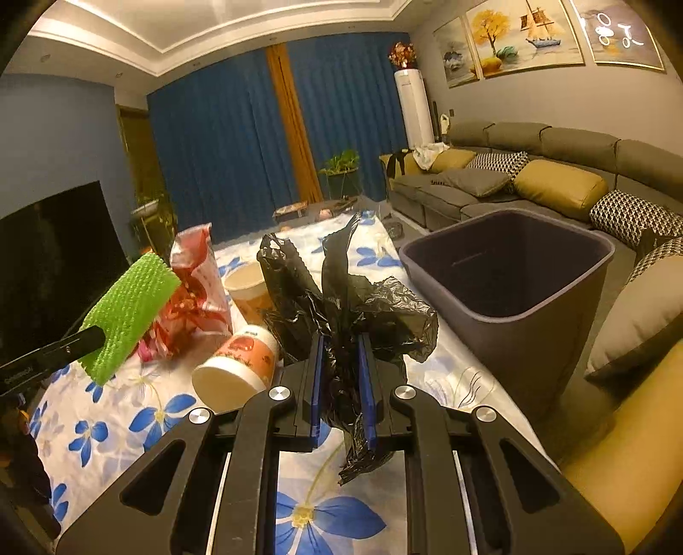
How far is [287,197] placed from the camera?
3.112m

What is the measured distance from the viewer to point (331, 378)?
11.1 centimetres

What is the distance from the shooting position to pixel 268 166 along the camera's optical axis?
2908mm

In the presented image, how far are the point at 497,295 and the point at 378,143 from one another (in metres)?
3.111

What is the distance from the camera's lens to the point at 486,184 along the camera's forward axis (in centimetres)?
144.9

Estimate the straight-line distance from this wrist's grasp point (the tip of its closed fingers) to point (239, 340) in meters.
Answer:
0.129

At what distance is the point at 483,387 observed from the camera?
7.07 inches

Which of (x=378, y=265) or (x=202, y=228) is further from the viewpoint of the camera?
(x=378, y=265)

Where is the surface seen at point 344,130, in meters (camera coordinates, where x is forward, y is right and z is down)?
(2.855, 0.052, -1.820)

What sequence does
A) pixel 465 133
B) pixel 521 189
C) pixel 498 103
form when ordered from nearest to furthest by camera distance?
pixel 521 189
pixel 498 103
pixel 465 133

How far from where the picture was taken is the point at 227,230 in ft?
10.328

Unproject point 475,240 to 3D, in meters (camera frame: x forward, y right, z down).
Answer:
(0.374, 0.212, -0.062)

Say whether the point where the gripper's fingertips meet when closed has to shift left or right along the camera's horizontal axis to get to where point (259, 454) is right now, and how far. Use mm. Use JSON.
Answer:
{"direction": "left", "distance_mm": 20}

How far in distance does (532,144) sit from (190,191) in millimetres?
3601

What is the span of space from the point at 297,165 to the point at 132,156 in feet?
6.584

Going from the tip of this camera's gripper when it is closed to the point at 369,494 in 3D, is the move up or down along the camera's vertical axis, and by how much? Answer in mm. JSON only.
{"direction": "down", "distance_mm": 108}

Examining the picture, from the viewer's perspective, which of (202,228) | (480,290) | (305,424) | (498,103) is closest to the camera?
(305,424)

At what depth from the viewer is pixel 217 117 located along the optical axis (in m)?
2.503

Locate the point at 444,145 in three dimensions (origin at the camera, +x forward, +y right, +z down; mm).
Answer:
(2223, 1024, -1323)

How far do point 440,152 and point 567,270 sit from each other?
7.875 ft

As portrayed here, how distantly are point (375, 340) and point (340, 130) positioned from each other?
3291 millimetres

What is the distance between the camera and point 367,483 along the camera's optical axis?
141 mm

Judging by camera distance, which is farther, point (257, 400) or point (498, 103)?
point (498, 103)

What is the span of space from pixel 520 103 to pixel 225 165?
3190 mm

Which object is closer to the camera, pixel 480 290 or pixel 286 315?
pixel 286 315

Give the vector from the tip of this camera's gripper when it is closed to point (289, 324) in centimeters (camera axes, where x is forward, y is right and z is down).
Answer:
(0.4, -2.8, -1.3)

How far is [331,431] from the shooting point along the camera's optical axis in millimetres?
185
